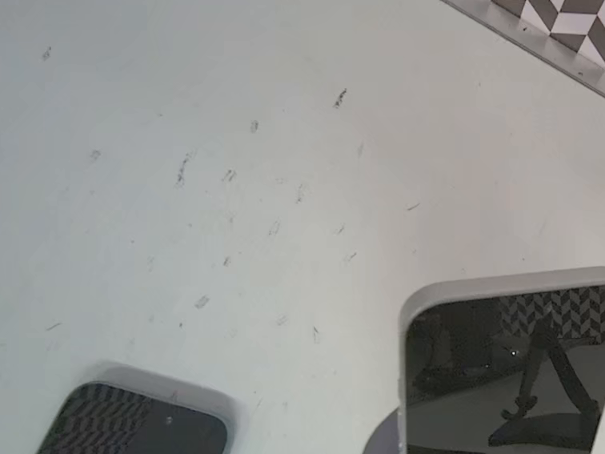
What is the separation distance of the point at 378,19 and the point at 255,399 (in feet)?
0.777

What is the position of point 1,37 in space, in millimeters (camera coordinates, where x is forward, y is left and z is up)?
(386, 144, 93)

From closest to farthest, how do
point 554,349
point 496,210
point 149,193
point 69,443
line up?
point 554,349 < point 69,443 < point 496,210 < point 149,193

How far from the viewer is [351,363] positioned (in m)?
0.305

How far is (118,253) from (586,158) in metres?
0.277

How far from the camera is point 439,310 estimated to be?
0.141m

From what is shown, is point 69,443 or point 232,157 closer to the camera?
point 69,443

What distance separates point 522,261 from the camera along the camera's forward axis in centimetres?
31.4

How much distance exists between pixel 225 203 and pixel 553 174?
0.198m

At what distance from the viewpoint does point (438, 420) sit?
0.164 m

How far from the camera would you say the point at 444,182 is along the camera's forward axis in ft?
1.103

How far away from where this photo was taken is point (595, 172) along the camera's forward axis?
329 mm

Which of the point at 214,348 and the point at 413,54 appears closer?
the point at 214,348

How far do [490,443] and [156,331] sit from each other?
7.74 inches

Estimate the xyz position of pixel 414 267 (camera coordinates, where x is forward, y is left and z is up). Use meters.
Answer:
(0.319, -0.063, -0.023)

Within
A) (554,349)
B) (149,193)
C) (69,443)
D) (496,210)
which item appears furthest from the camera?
(149,193)

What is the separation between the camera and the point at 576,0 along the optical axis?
347mm

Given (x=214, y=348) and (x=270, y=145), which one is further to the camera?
(x=270, y=145)

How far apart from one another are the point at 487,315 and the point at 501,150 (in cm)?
22.4

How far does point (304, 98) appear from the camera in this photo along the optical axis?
14.27 inches

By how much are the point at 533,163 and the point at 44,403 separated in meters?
0.281

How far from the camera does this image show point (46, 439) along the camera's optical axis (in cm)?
30.3

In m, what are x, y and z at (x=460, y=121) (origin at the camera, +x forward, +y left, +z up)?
(0.350, -0.100, 0.065)
